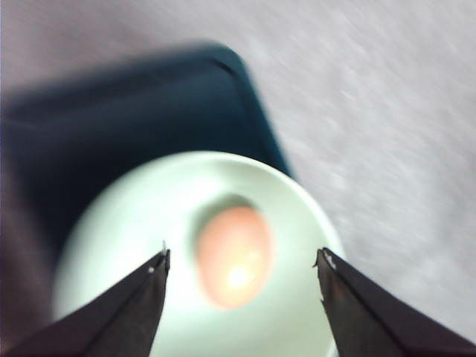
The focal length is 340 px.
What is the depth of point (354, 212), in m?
0.263
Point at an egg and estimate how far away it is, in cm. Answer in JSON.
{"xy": [235, 242], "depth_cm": 21.2}
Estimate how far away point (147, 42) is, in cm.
23.1
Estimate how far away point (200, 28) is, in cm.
24.3
